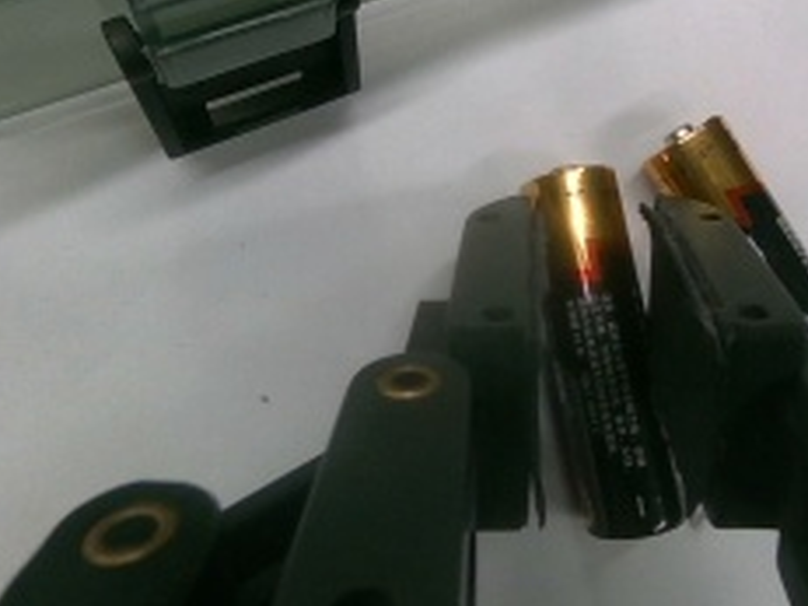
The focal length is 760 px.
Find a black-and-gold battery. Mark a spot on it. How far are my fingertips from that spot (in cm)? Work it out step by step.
Where the fingertips would meet: pixel (582, 264), depth ≈ 11.4 cm
Black-and-gold battery: pixel (617, 457), depth ≈ 8.9 cm
Ahead = object depth - fingertip depth = 8.9 - 11.4 = -2.5 cm
Right of the fingertips ≈ 0.2 cm
Down from the fingertips ≈ 2.1 cm
Distance = sqrt(ahead^2 + right^2 + down^2) = sqrt((-2.5)^2 + 0.2^2 + 2.1^2) = 3.3 cm
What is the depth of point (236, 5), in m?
0.08
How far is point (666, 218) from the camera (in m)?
0.09
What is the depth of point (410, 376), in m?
0.07
